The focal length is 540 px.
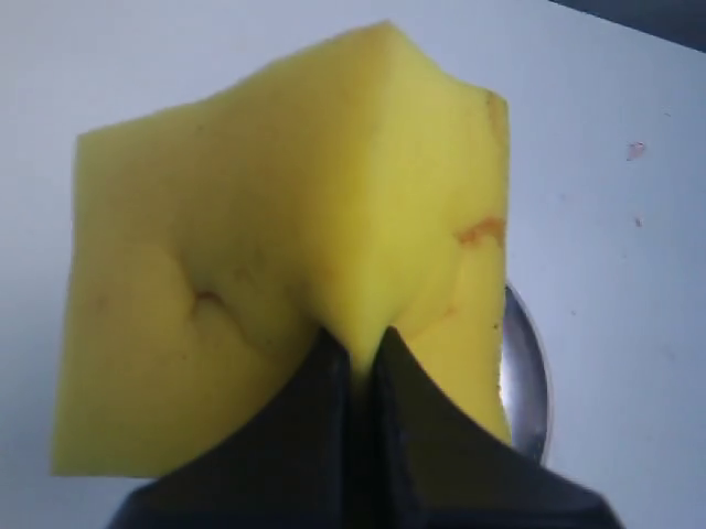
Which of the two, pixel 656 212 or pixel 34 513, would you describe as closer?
pixel 34 513

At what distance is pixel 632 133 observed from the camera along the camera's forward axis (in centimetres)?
48.7

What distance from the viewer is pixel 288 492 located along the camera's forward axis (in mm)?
58

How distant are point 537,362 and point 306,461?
360 mm

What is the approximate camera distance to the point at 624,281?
0.437 meters

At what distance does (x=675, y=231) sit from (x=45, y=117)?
20.75 inches

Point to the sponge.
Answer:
(255,266)

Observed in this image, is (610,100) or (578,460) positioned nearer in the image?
(578,460)

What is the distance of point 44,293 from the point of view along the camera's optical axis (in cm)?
39.7

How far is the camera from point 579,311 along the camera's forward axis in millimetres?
425

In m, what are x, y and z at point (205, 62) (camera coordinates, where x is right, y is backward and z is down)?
(-0.128, -0.478, -0.158)

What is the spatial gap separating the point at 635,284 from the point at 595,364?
7.7 centimetres

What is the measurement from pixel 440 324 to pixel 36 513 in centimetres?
33.5

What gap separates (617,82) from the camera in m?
0.506

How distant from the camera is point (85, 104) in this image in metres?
0.454

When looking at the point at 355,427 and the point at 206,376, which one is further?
the point at 206,376

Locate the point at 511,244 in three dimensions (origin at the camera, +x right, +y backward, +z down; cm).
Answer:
(12.9, -44.0, 0.1)

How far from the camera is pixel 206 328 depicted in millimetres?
139
